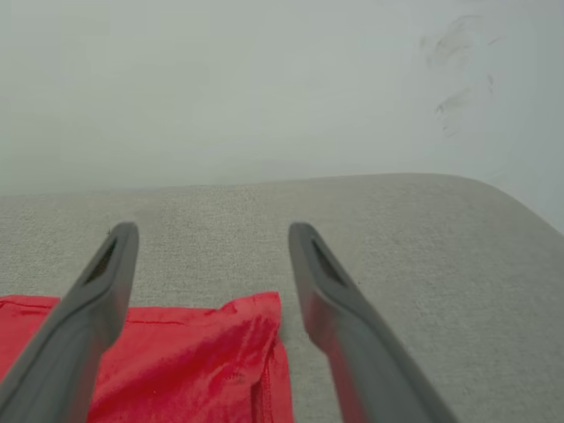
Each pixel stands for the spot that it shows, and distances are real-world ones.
Query: how far between the spot at (282, 293) and the spot at (193, 380)
Result: Around 9.5 centimetres
Query: Using depth, how far is the spot at (443, 167) from the spot at (254, 168)?
Result: Around 31.2 centimetres
Query: camera distance: the spot at (443, 167) less than the spot at (282, 293)? Write 1 for yes and 0 for no.
Result: 0
Query: Please compare the spot at (83, 130) and the spot at (193, 380) and say which is nearer to the camera.
Result: The spot at (193, 380)
Query: What depth would a depth sensor at the camera report for the spot at (254, 168)?
Result: Around 64.2 centimetres
Query: Guess how far the spot at (535, 403) is from the lens.
Result: Around 23.6 centimetres
